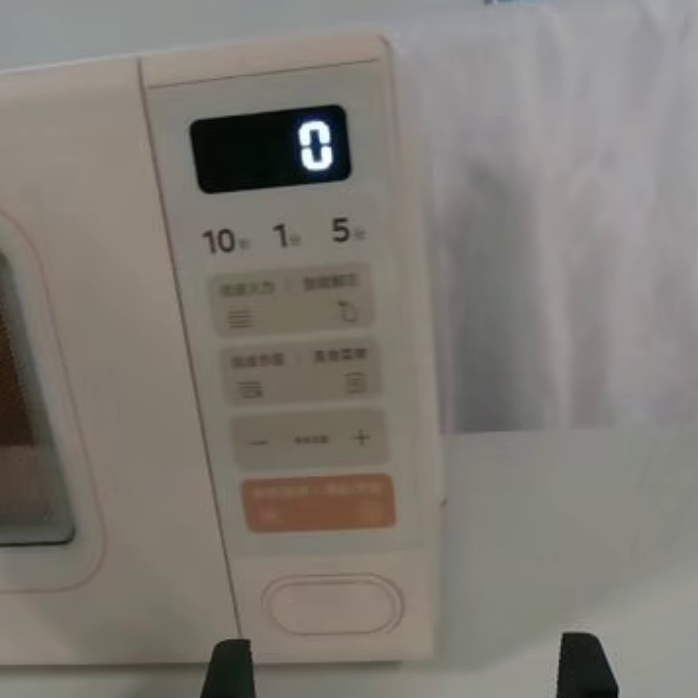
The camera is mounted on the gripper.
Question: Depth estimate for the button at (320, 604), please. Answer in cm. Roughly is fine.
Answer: 31 cm.

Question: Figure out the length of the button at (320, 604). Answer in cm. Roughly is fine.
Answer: 6 cm.

